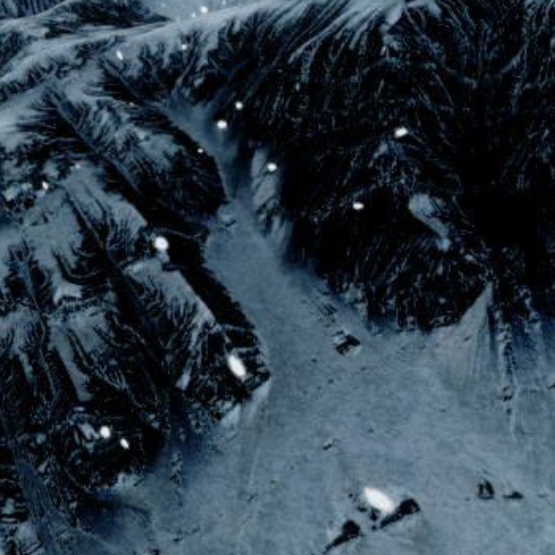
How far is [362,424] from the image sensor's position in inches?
126

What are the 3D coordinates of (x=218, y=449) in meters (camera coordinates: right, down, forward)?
(-0.40, 1.17, 3.34)

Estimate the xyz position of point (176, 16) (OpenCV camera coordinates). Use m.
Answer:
(-3.12, -8.00, 16.26)

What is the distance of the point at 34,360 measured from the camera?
148 inches

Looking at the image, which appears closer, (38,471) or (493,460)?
(493,460)

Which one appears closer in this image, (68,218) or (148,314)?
(148,314)

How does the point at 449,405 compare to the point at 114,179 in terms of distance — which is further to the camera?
the point at 114,179

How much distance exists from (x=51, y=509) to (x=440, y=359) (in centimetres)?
275

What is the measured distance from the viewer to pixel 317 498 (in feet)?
9.73

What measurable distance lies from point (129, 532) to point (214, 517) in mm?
557

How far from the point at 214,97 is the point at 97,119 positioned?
1.31 metres

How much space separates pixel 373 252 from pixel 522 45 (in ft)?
5.96

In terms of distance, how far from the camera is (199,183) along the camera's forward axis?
4919 mm

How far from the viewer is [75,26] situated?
373 inches

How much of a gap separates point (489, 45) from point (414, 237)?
155 centimetres

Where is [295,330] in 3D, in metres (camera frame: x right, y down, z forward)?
(0.14, 0.41, 3.79)

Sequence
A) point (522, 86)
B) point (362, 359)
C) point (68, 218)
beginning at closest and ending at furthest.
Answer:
point (362, 359), point (522, 86), point (68, 218)

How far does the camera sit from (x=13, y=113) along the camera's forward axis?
6123 millimetres

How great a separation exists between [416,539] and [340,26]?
4178 millimetres

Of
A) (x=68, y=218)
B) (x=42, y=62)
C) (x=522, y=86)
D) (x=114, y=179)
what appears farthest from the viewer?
(x=42, y=62)

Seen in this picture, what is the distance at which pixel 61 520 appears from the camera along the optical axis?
10.3ft

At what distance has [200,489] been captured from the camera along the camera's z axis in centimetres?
320

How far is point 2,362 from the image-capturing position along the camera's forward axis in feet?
12.6
